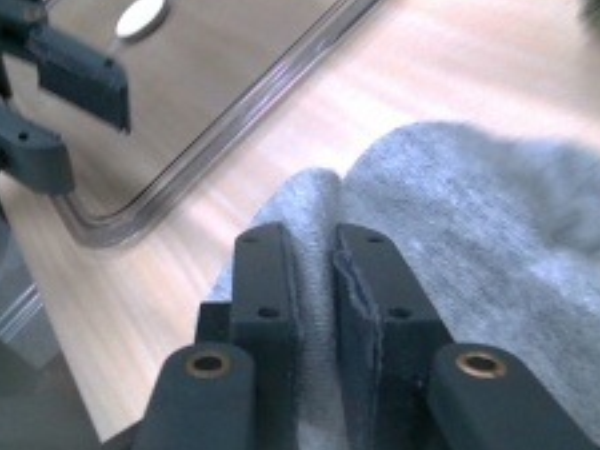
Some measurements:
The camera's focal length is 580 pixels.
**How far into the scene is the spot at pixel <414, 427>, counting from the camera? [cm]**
Looks like 7.5 centimetres.

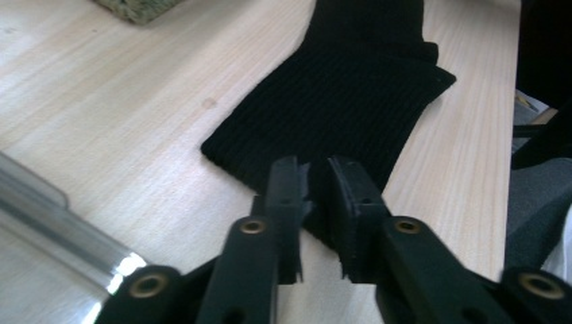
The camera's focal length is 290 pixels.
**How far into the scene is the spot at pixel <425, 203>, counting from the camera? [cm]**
Looks like 13.7 centimetres.

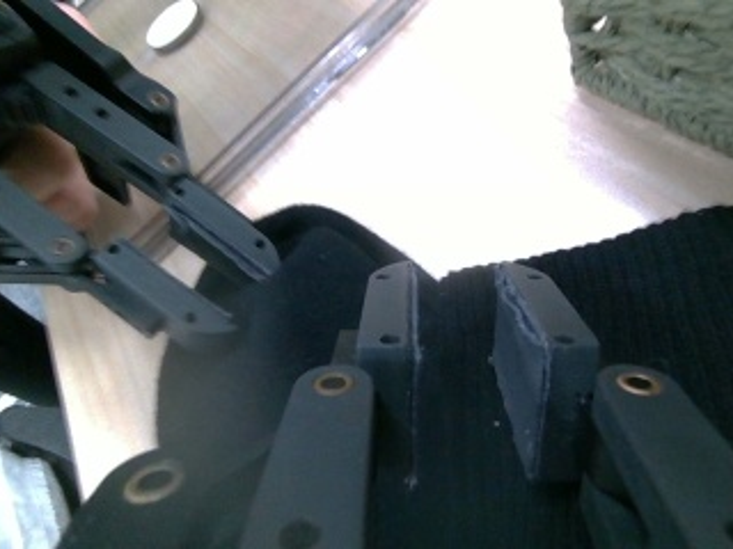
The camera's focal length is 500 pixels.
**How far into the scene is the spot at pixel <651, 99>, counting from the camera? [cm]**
Looks like 12.1 centimetres.

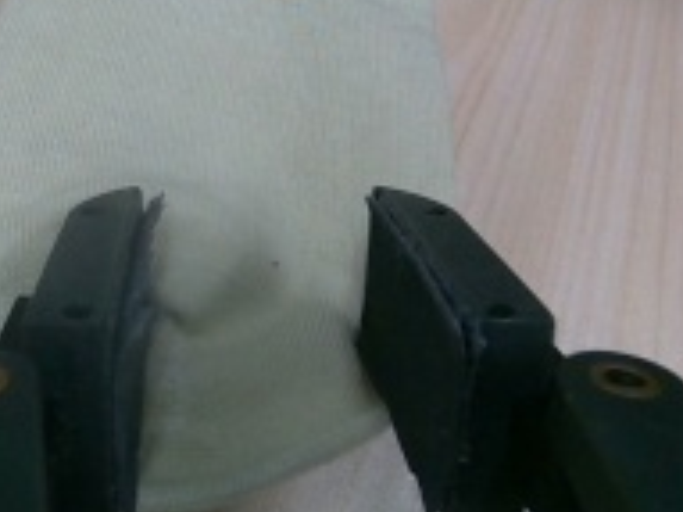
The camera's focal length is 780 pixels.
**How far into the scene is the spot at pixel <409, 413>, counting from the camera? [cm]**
Looks like 8.7 centimetres.

